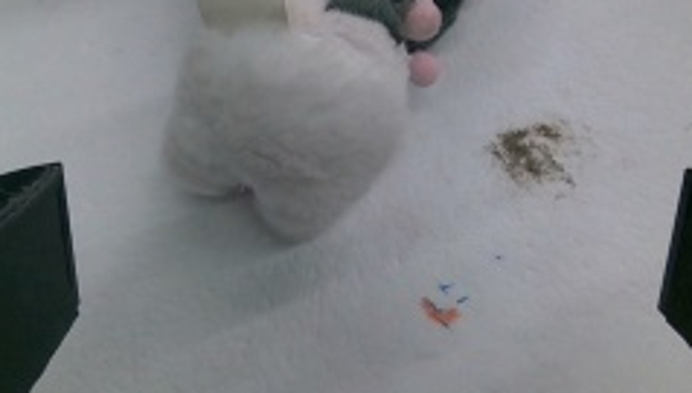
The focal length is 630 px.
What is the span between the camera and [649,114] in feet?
0.607

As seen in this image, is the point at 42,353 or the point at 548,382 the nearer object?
the point at 42,353

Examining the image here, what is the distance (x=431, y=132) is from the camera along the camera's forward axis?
174mm

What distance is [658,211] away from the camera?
0.170 m

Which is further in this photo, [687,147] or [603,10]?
[603,10]

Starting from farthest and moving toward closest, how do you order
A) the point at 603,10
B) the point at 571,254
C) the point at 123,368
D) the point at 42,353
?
the point at 603,10 → the point at 571,254 → the point at 123,368 → the point at 42,353

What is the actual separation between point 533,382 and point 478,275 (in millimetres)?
27

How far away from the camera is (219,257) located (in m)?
0.151

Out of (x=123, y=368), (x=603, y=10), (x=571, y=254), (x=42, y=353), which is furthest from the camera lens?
(x=603, y=10)

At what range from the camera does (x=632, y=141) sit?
0.180m

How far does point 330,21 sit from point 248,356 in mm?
74

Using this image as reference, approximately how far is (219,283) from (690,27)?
16.7 cm

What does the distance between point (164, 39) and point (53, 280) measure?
0.113m

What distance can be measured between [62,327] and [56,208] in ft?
0.057

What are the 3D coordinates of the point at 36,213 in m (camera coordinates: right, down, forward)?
(-0.041, 0.002, 0.080)

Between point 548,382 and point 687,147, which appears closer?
point 548,382

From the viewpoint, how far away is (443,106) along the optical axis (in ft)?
0.586

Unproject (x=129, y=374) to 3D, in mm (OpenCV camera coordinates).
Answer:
(-47, 38, 136)

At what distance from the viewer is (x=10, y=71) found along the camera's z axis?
0.170m

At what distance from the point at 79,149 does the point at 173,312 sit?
0.052m

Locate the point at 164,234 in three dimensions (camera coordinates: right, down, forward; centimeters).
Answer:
(-4.4, 0.9, 15.2)

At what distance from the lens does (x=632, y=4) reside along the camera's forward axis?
206 millimetres

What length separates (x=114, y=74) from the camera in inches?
6.81
